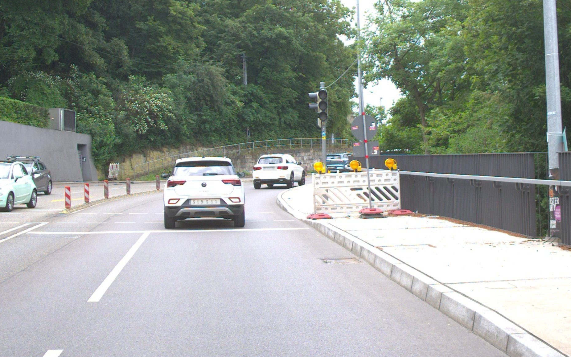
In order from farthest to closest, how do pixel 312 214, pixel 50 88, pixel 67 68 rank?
pixel 67 68 → pixel 50 88 → pixel 312 214

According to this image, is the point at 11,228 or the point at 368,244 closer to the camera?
the point at 368,244

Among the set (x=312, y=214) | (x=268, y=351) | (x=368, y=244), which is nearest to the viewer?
(x=268, y=351)

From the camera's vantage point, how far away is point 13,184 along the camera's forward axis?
100 feet

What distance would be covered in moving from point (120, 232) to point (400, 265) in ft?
33.3

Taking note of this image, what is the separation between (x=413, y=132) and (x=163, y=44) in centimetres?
2815

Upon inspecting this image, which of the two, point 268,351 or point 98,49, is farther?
point 98,49

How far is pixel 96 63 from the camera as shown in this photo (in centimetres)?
7222

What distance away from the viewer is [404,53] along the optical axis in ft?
142

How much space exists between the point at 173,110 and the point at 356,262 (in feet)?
180

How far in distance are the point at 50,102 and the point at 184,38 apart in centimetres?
1570

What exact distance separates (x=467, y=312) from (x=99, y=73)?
61.3 metres

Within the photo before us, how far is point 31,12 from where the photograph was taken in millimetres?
60554

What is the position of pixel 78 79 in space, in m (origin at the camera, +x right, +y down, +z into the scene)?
(-12.99, -6.18, 66.06)

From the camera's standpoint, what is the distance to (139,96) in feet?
222

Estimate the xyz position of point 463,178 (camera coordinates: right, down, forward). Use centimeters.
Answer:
(354, 1, 2109)

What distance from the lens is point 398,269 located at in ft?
43.3

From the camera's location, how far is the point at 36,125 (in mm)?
55723

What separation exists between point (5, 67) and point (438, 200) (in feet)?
171

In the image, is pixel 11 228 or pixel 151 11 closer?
pixel 11 228

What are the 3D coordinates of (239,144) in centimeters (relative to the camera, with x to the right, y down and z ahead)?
(-345, -253, 7879)

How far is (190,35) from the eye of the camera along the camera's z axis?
7683cm

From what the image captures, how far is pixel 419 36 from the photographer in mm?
43254
